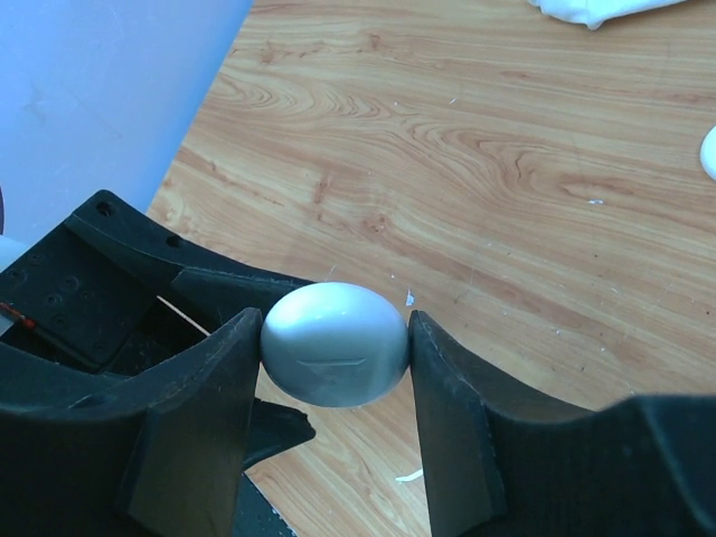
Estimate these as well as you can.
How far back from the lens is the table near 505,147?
36.4 centimetres.

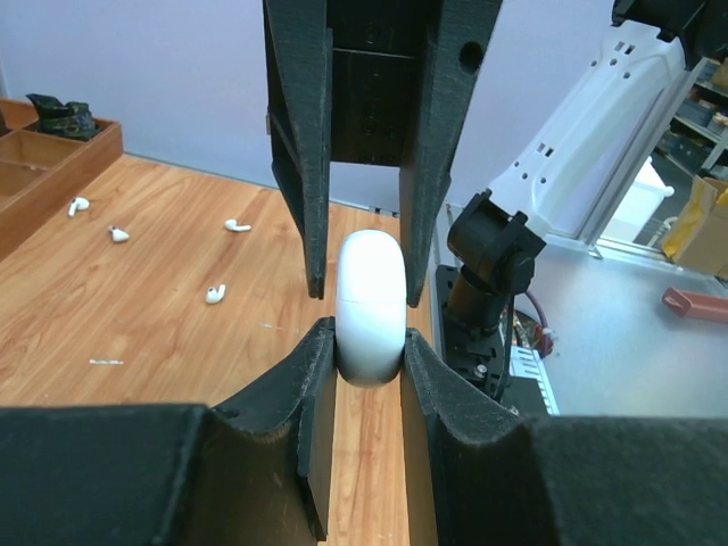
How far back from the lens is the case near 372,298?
11.8 centimetres.

